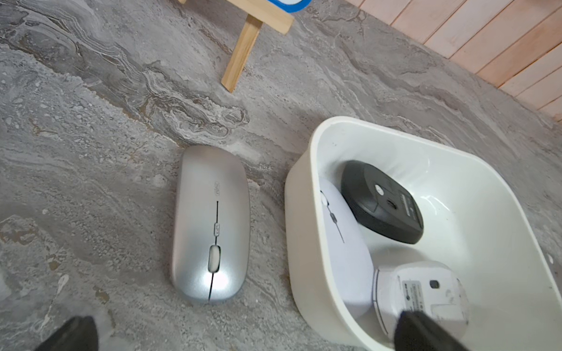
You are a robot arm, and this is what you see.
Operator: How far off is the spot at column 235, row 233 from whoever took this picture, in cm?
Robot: 22.6
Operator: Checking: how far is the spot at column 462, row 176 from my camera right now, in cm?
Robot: 35.4
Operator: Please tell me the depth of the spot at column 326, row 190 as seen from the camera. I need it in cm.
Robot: 28.3
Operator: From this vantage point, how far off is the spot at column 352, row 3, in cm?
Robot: 51.4
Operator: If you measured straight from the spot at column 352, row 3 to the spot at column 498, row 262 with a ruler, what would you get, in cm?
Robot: 39.3
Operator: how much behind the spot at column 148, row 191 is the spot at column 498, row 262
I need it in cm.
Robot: 11.1
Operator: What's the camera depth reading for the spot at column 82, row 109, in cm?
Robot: 22.6
